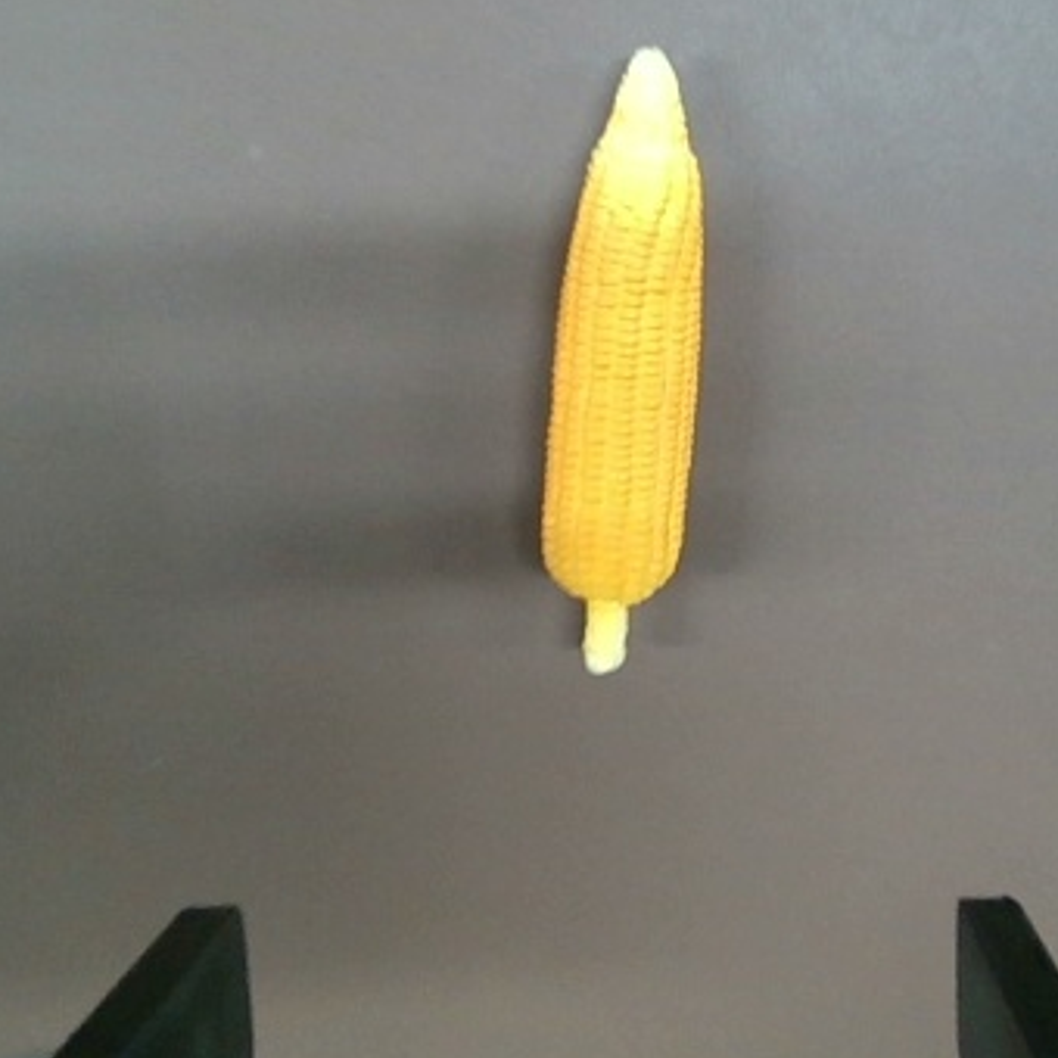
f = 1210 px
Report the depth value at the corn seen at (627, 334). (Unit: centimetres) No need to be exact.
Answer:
38 cm
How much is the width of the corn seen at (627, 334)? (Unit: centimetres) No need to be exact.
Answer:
5 cm
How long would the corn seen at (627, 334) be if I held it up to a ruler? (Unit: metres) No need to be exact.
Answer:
0.21 m
